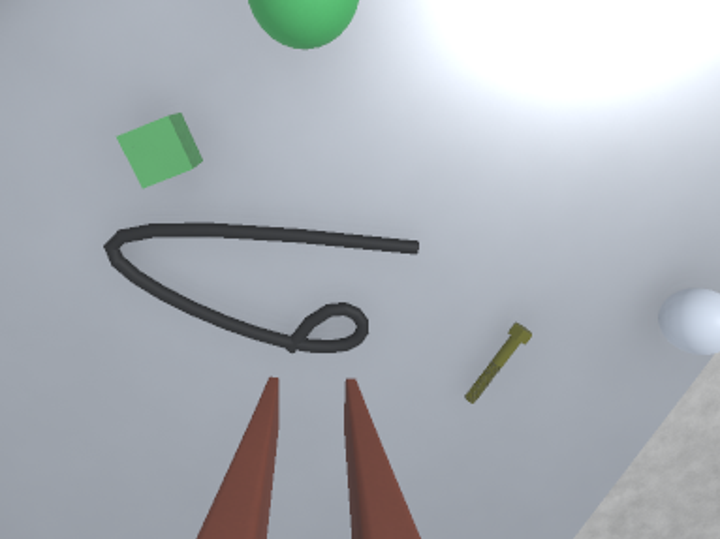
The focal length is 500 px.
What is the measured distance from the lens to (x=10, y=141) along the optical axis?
0.632 feet

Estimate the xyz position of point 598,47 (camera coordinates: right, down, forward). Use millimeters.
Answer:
(97, -91, 207)

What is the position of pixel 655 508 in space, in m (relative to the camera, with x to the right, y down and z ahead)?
(0.762, 0.617, 1.390)

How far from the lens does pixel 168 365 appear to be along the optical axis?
23.7 cm

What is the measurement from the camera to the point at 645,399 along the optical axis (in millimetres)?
274

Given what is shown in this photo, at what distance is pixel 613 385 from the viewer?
269 mm

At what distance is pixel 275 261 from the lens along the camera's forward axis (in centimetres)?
22.4

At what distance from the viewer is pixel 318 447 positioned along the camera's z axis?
0.864 feet

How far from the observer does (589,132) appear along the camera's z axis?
220 mm

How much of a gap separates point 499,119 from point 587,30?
0.05 metres

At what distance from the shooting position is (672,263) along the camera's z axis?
0.811 ft
